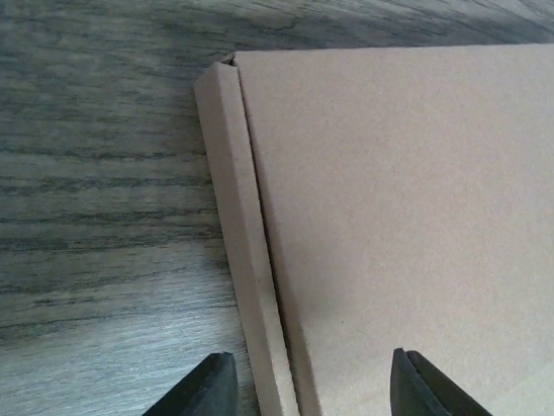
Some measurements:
- left or right from the gripper to the box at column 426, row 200: Right.
- Vertical direction from the gripper axis to the box in wrist view: Up.
